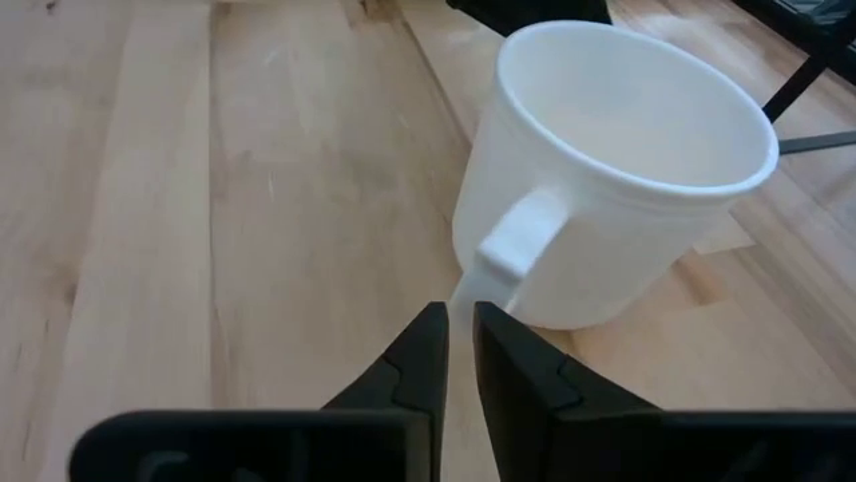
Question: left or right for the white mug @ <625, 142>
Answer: right

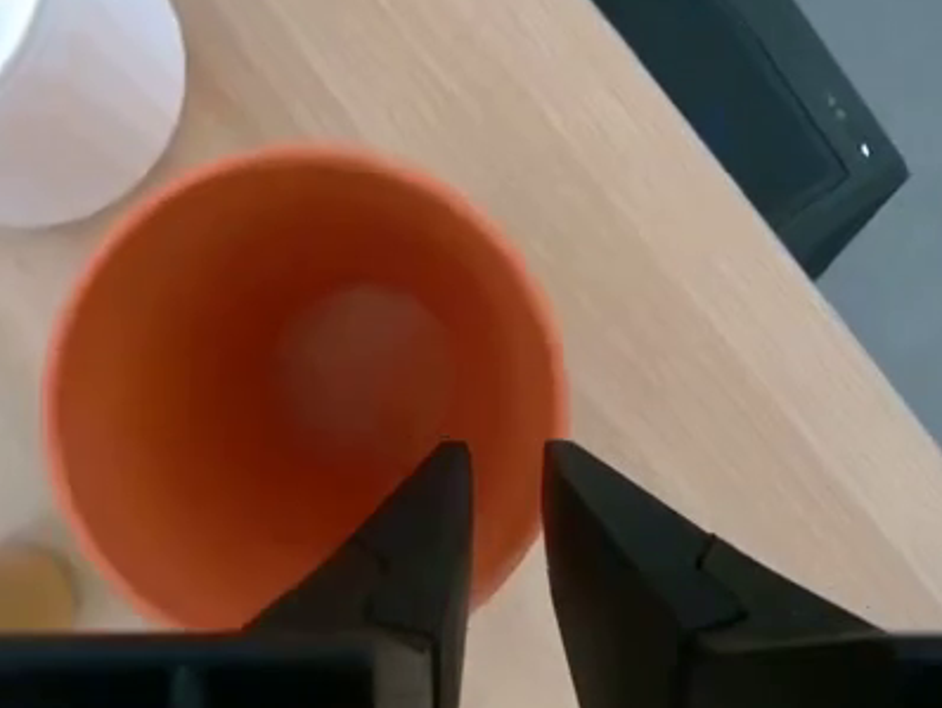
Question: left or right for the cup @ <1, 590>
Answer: left

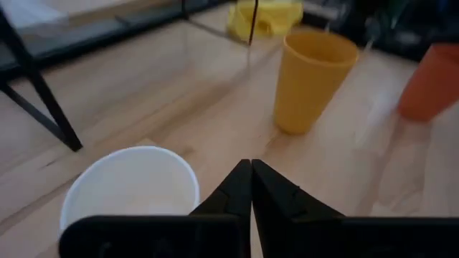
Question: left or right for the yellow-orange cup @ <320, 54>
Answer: right

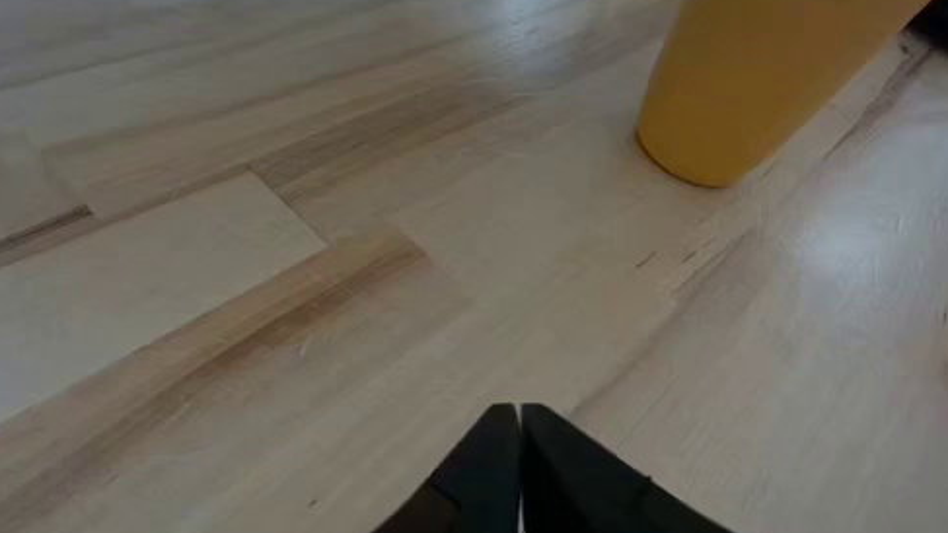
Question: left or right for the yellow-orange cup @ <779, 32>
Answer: right

